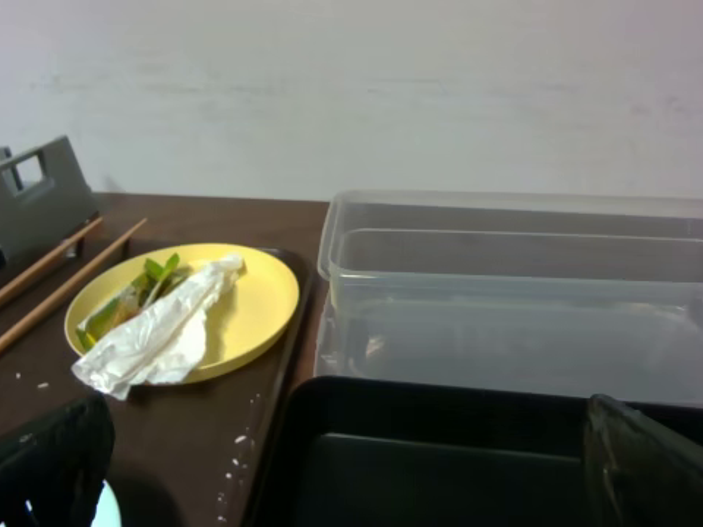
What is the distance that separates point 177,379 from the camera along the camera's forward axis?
1.006 feet

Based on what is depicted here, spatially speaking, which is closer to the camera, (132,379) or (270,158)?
(132,379)

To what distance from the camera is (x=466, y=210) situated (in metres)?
0.381

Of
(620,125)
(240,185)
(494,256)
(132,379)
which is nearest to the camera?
(132,379)

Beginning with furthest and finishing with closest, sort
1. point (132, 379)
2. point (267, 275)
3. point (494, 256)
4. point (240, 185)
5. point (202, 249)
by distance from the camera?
point (240, 185) > point (202, 249) > point (267, 275) > point (494, 256) > point (132, 379)

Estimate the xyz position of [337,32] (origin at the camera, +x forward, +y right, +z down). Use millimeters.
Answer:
(527, -16, -257)

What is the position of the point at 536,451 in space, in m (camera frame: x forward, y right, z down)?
(0.287, 0.111, 0.113)

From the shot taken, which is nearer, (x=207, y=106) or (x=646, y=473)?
(x=646, y=473)

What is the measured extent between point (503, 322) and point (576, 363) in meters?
0.096

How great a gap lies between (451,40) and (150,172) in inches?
16.23

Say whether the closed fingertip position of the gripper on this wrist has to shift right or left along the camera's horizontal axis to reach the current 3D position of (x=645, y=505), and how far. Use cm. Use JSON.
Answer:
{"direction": "right", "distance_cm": 5.1}

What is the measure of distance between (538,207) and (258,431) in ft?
0.886

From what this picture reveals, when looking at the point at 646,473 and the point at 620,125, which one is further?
the point at 620,125

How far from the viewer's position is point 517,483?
27.1 cm

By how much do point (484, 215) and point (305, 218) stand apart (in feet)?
0.823

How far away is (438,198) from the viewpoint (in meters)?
0.386

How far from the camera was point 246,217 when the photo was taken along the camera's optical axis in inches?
22.73

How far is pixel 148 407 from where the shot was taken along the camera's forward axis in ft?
1.027

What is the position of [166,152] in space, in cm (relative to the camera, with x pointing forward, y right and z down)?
(61.2, -24.2, -14.4)

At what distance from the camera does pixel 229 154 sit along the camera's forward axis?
1.986 feet

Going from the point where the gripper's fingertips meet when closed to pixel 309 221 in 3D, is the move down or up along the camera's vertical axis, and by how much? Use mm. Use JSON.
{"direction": "up", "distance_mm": 85}

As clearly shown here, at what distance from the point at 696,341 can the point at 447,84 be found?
1.155ft

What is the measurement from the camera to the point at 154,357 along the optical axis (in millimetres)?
318

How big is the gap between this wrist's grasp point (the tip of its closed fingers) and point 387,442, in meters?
0.214

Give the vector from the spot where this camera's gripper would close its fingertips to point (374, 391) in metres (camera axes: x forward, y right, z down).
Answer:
(0.190, 0.016, 0.042)

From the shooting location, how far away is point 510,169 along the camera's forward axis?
1.909ft

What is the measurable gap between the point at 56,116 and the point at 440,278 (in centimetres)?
57.8
